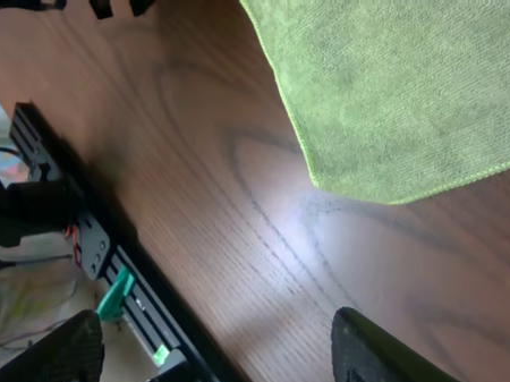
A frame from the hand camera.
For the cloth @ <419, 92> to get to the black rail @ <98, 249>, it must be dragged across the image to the left.
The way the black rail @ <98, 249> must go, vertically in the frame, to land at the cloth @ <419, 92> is up.
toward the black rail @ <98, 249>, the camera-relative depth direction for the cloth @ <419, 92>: farther
